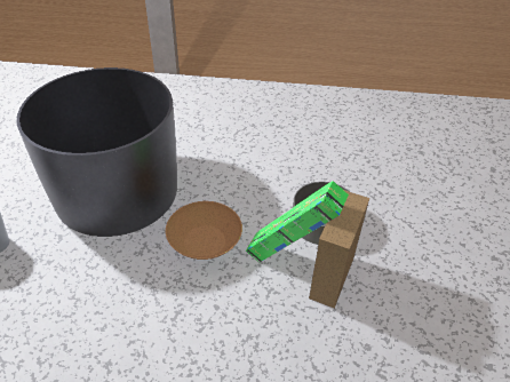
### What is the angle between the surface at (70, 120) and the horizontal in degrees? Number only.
87

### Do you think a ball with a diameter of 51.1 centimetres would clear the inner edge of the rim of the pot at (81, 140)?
no

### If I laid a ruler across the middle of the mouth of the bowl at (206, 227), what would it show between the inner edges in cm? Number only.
12.8

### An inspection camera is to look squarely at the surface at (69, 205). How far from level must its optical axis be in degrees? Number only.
4

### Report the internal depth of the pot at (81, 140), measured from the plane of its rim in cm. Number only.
19.2

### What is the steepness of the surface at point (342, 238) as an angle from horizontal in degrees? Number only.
0

